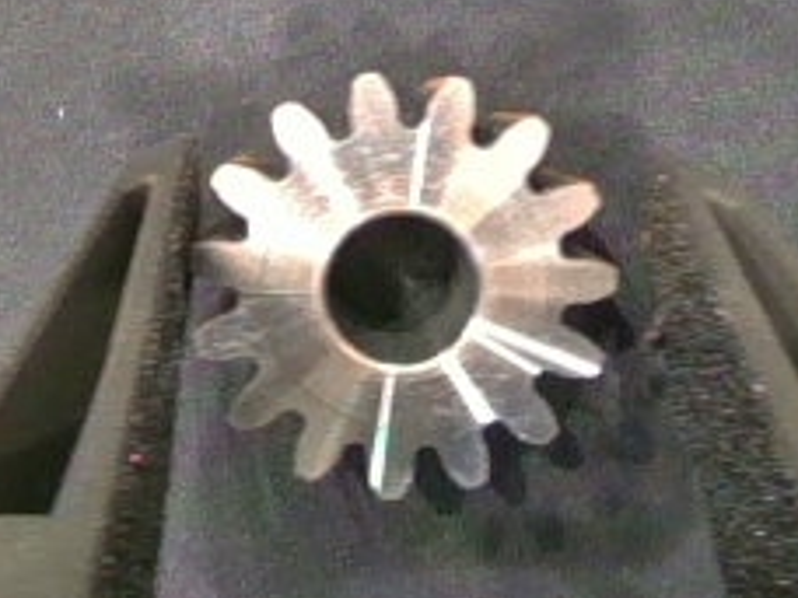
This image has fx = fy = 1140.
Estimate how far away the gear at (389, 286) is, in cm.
11.3
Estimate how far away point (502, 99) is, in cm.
13.4
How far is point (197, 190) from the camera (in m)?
0.13
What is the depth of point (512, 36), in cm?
13.3
